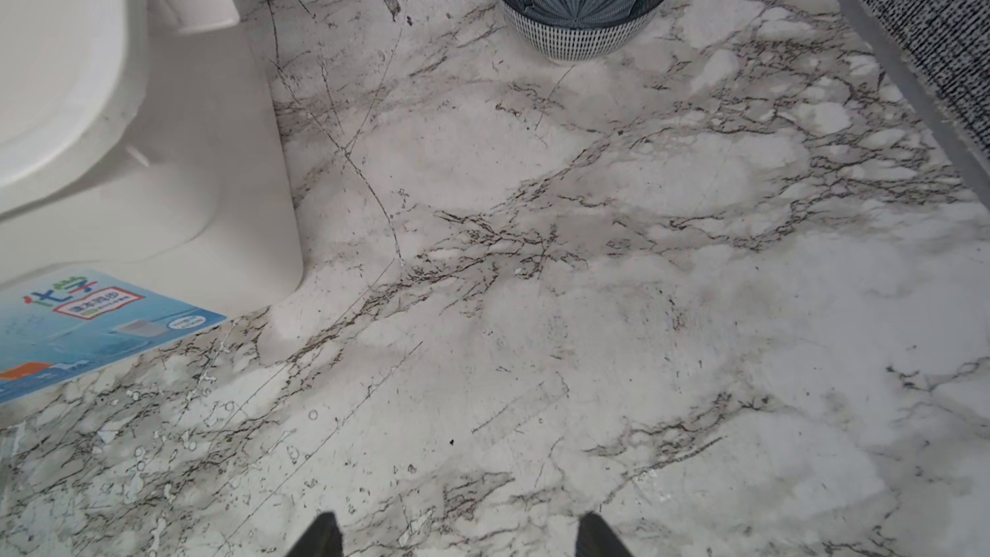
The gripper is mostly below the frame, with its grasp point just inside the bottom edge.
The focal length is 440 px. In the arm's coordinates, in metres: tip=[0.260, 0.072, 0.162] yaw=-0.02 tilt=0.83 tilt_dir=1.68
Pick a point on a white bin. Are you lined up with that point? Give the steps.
White bin: at (73, 213)
Spot straight below the gripper: (494, 495)
Gap right in the picture ≈ -0.126 m
Gap up in the picture ≈ 0.087 m
Picture right, in the arm's axes = (cos(yaw), sin(yaw)) = (cos(-0.02), sin(-0.02)) = (1.000, -0.020)
Picture up, in the arm's axes = (-sin(yaw), cos(yaw)) = (0.020, 1.000)
Move = gap right × picture right + gap up × picture up = -0.126 × (1.000, -0.020) + 0.087 × (0.020, 1.000) = (-0.124, 0.090) m
Goal = tip + move = (0.260, 0.072) + (-0.124, 0.090) = (0.136, 0.162) m
Distance to move = √((-0.124)² + 0.090²) = 0.153 m
Lined up (within 0.02 m)? 0.153 ≥ 0.02, so no
